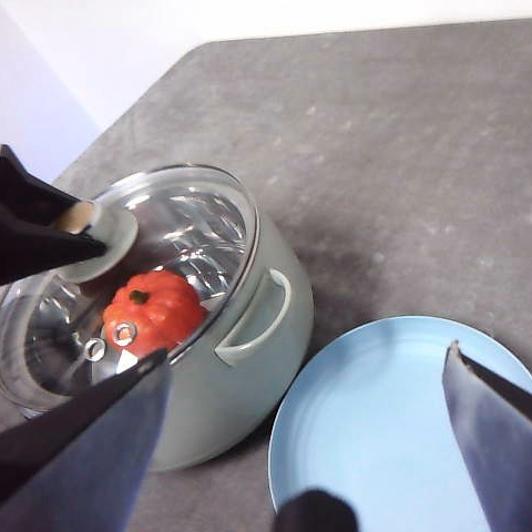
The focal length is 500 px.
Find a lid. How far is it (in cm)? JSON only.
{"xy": [194, 213], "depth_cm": 47.8}
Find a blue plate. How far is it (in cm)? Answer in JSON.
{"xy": [361, 431], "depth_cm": 38.7}
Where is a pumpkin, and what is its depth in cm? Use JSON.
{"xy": [155, 310], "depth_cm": 40.7}
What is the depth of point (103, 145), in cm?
89.9
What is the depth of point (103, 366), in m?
0.439
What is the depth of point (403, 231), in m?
0.502
